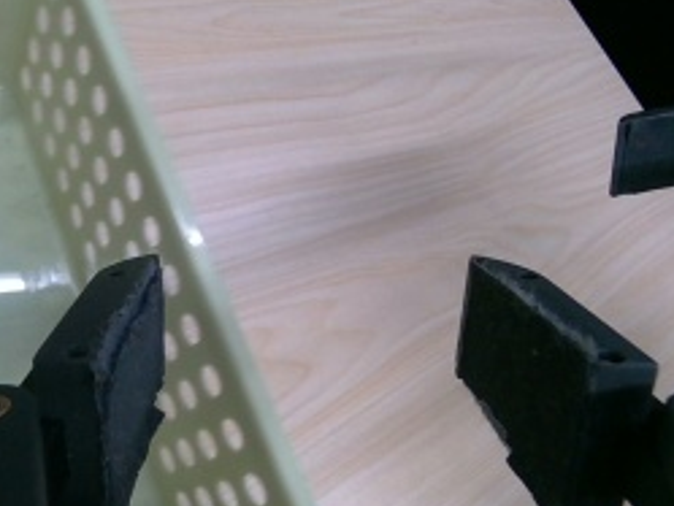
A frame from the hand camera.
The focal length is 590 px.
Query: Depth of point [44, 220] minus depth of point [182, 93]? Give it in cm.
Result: -6.7
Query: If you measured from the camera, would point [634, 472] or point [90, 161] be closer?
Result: point [634, 472]
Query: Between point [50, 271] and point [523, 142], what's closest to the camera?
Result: point [50, 271]
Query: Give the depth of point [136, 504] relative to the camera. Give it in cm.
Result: 19.1
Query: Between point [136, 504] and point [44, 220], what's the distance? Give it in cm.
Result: 11.0
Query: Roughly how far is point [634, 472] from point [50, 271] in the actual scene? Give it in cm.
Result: 19.5
